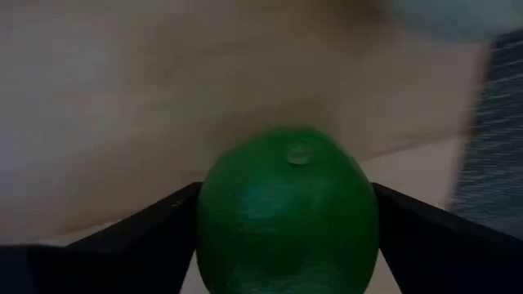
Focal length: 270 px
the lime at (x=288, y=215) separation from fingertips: 35 mm.
